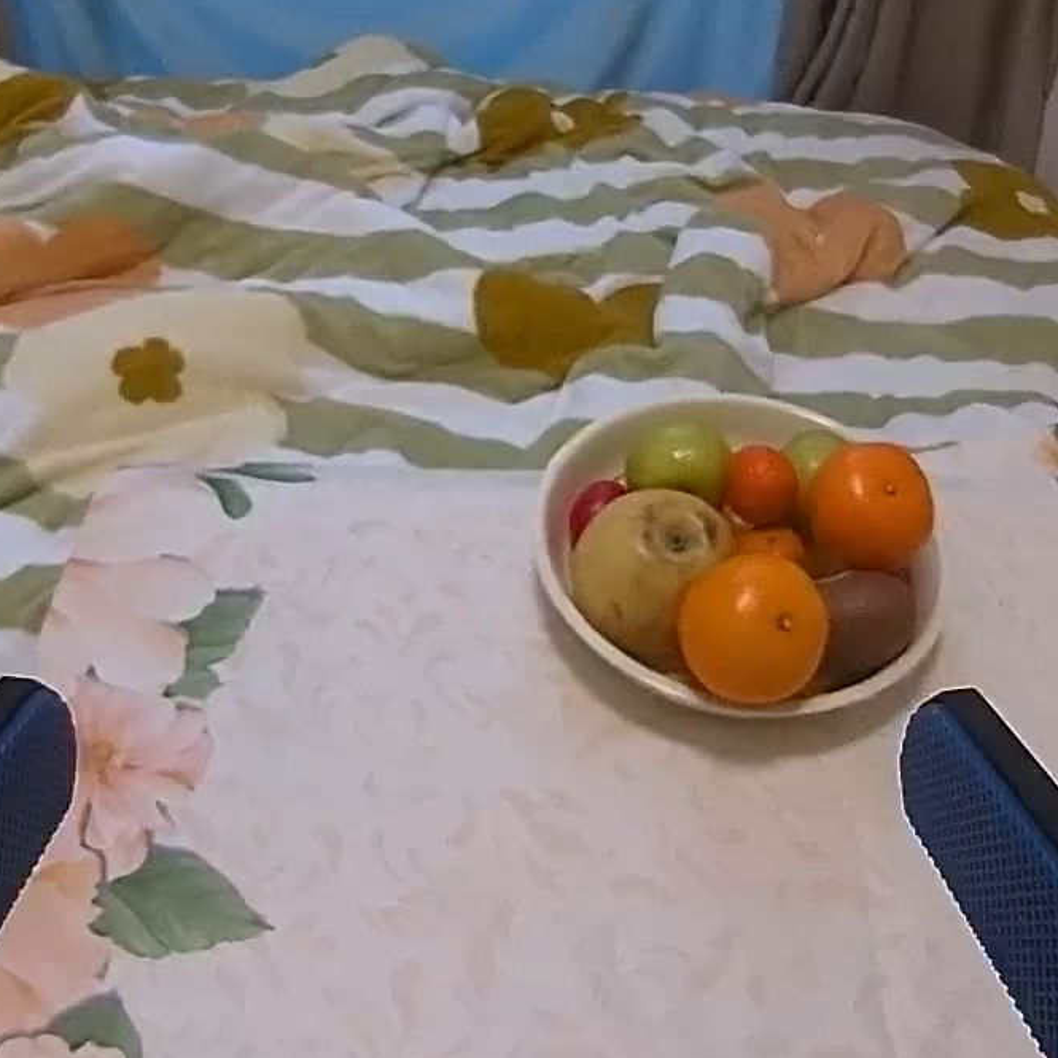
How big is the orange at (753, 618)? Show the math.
Real span: about 5.7 cm
Edges: (753, 554), (753, 704)
Span in pixels = 704 - 554 = 150 px
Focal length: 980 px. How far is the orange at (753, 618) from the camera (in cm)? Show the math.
Distance from the camera = focal length * real span / span in pixels = 980 * 5.7 / 150 = 37.2 cm
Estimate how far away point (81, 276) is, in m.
0.935
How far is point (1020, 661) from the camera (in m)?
0.417
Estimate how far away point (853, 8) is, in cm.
138.8
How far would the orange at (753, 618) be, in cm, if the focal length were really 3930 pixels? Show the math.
Distance from the camera = focal length * real span / span in pixels = 3930 * 5.7 / 150 = 149.3 cm
